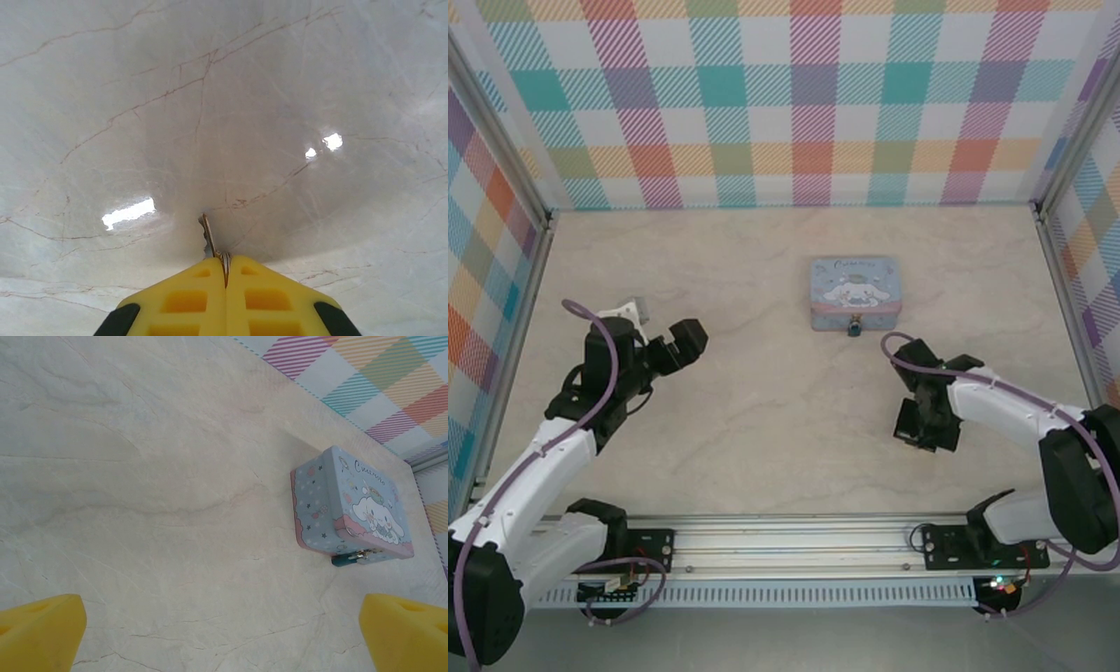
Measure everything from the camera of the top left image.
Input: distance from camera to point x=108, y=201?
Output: Maybe 0.087 m.
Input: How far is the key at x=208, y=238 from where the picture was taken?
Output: Estimated at 0.093 m.
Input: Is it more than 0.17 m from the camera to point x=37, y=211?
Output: No
